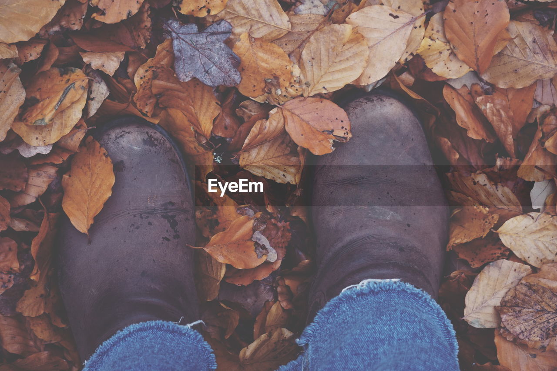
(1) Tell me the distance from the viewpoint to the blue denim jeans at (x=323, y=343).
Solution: about 0.382 meters
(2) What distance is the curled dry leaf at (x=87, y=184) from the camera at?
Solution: about 0.455 meters
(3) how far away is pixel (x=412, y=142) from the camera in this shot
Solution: about 0.497 meters
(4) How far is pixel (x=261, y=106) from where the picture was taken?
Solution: about 0.479 meters
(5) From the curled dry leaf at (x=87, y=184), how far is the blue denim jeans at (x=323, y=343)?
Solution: about 0.226 meters
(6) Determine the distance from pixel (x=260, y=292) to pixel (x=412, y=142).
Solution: about 0.189 meters
